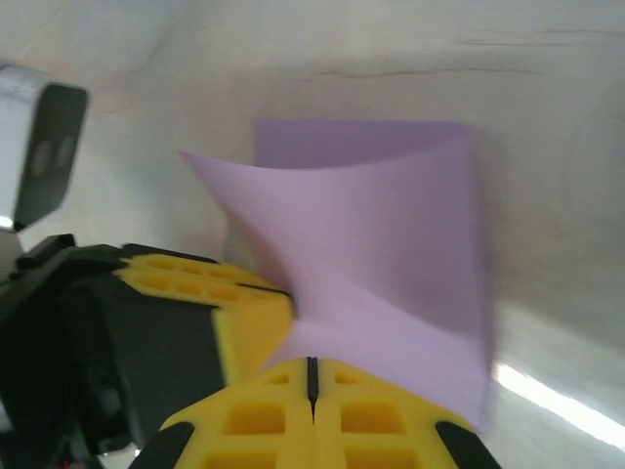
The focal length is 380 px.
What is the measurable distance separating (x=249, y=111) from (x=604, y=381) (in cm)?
13.9

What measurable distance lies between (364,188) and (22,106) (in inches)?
3.88

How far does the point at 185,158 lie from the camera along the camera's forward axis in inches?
7.23

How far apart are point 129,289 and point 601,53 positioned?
0.140 m

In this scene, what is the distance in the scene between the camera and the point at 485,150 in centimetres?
9.9

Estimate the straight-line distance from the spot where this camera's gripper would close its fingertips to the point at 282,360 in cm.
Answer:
8.0

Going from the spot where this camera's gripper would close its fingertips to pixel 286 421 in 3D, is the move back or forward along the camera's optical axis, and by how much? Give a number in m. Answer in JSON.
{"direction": "back", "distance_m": 0.028}

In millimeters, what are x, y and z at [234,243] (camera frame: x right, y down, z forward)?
(-33, 4, 173)

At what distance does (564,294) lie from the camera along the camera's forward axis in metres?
0.094

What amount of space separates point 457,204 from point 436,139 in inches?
0.75

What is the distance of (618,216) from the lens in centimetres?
8.4

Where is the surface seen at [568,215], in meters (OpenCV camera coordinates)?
(0.062, -0.005, 0.090)

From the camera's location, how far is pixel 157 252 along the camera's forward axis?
0.524 feet

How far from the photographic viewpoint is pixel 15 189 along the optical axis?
0.106 meters

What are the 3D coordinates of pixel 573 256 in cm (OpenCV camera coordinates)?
(6.4, 0.5, 9.1)

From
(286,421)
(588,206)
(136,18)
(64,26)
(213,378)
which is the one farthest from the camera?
(64,26)

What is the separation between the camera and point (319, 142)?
5.18 inches

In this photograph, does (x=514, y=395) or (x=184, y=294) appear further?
(x=184, y=294)

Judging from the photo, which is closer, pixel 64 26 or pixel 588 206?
pixel 588 206

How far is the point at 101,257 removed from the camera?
0.141 m

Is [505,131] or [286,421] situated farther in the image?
[505,131]

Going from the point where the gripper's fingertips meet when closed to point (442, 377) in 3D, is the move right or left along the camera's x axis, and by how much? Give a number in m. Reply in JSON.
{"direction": "right", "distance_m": 0.041}

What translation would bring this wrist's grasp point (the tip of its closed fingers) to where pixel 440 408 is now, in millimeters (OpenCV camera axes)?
(22, -5, -26)

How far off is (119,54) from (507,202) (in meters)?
0.204

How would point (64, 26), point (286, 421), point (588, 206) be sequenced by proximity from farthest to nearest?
1. point (64, 26)
2. point (588, 206)
3. point (286, 421)

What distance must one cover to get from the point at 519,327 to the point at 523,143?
0.049 m

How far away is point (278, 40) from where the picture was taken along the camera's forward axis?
13.4 cm
